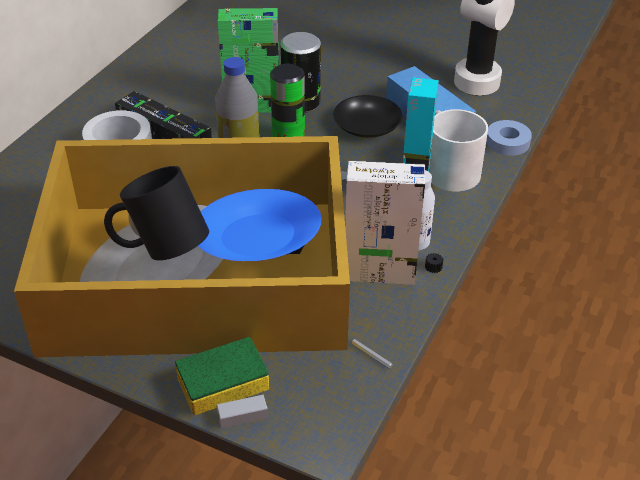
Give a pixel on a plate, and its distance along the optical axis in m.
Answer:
(259, 224), 1.282 m

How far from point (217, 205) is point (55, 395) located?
804 mm

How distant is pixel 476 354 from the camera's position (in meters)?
2.316

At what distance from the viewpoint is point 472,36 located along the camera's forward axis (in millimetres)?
1604

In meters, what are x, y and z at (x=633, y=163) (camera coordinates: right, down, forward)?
(0.949, -0.232, 2.880)

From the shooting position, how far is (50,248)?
4.108 feet

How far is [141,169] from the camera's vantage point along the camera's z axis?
137.5cm

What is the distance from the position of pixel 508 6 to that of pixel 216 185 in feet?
1.895

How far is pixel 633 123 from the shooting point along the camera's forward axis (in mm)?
3034

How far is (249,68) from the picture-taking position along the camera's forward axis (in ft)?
5.097

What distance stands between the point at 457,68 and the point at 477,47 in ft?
0.204

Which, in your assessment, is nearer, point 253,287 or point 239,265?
point 253,287

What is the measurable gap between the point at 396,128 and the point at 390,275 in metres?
0.367

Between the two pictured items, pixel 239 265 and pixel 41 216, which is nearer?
pixel 41 216

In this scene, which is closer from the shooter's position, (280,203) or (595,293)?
(280,203)

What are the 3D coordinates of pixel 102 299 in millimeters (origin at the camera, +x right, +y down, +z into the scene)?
(-262, 72, 1145)

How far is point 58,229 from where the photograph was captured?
4.256 ft

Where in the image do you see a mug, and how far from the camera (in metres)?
(457, 157), 1.418 metres

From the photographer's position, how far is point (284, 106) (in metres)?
1.475
